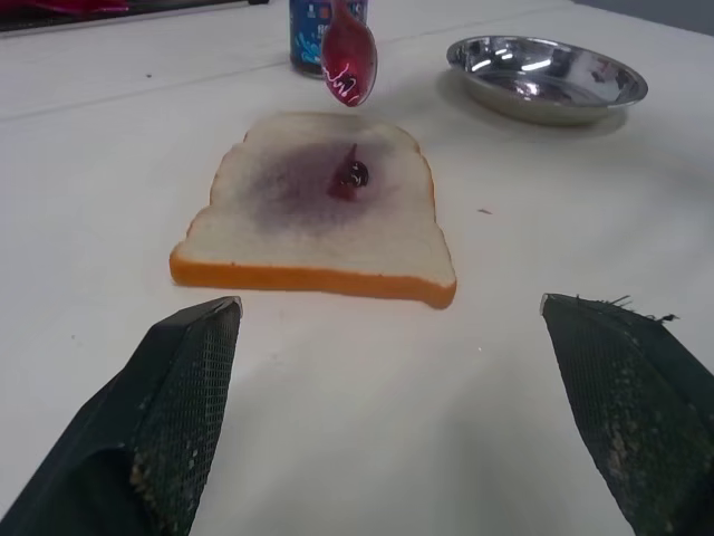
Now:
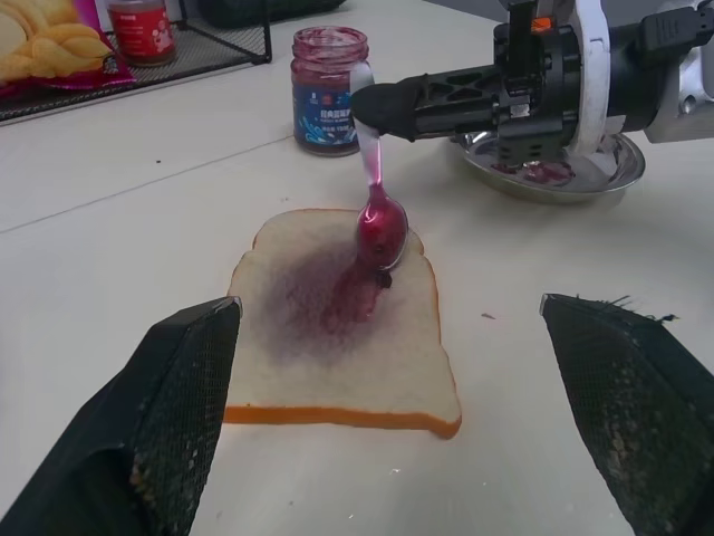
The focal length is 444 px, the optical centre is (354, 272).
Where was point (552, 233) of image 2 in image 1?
[552, 149]
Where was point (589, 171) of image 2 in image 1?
[590, 99]
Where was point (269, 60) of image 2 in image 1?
[267, 2]
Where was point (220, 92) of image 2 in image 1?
[215, 24]
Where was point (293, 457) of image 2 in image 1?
[279, 317]
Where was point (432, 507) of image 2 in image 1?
[423, 364]
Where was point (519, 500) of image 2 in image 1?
[514, 361]
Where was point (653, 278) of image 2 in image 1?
[653, 188]
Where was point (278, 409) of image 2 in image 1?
[264, 269]
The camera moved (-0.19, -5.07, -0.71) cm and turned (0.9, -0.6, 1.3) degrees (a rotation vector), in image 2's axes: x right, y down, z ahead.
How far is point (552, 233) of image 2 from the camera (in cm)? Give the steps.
Same point in image 1: (552, 149)
Lens distortion: small
Corrected for the turn = (552, 149) rotated by (-0.9, 0.6, -1.3) degrees = (554, 151)
Shift in y = 151 − 233 = -82 px
Pixels from centre = 151 − 272 = -121 px
Depth = (focal length × move down − pixels from centre × move ahead) / shift = (444 × (-5.07) − (-121) × (-0.71)) / (-82) = (-2251.08 − 85.91) / (-82) = -2336.99 / (-82) = 28.5 cm
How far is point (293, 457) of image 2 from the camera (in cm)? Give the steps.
Same point in image 1: (279, 317)
Lens distortion: small
Corrected for the turn = (279, 317) rotated by (-0.9, 0.6, -1.3) degrees = (285, 326)
Shift in y = 326 − 457 = -131 px
Pixels from centre = 326 − 272 = 54 px
Depth = (focal length × move down − pixels from centre × move ahead) / shift = (444 × (-5.07) − 54 × (-0.71)) / (-131) = (-2251.08 − (-38.34)) / (-131) = -2212.74 / (-131) = 16.9 cm
